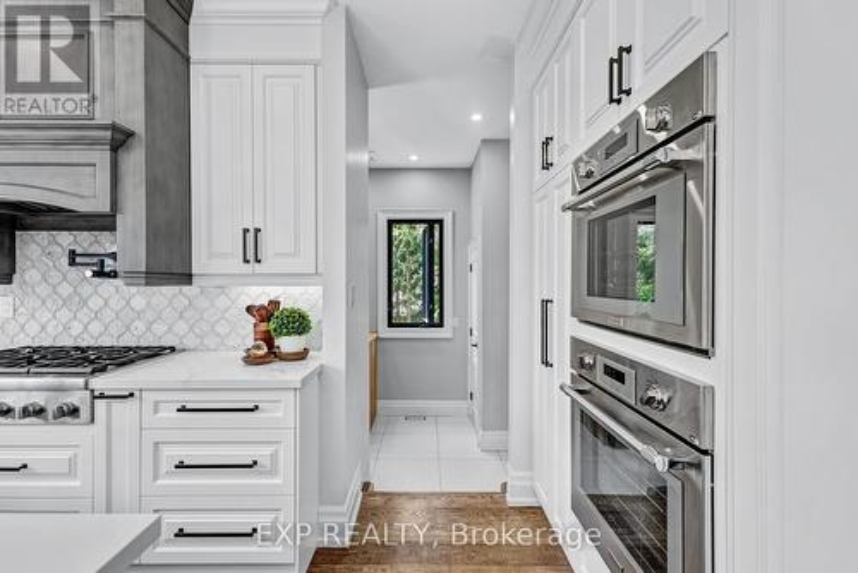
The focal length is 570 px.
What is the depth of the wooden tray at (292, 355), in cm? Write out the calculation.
Edge pixels: (275, 356), (309, 353)
True span: about 16.0 cm
Span in the image = sqrt((309 - 275)^2 + (356 - 353)^2) = 34 px
Distance = focal length * true span / span in the image = 570 * 16.0 / 34 = 268.2 cm
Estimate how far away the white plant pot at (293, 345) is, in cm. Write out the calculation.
Edge pixels: (275, 345), (307, 343)
True span: about 15.2 cm
Span in the image = sqrt((307 - 275)^2 + (345 - 343)^2) = 32 px
Distance = focal length * true span / span in the image = 570 * 15.2 / 32 = 270.8 cm
